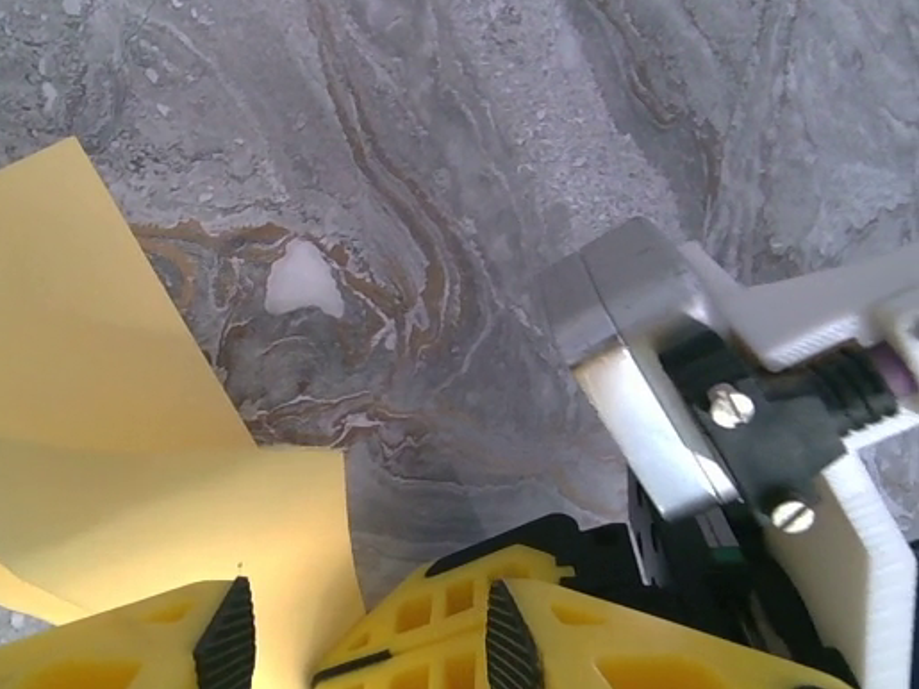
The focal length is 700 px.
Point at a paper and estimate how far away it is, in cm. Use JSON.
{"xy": [8, 420], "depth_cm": 12.6}
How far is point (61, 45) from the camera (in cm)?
13.0
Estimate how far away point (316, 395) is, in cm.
16.6
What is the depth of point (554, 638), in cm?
7.2
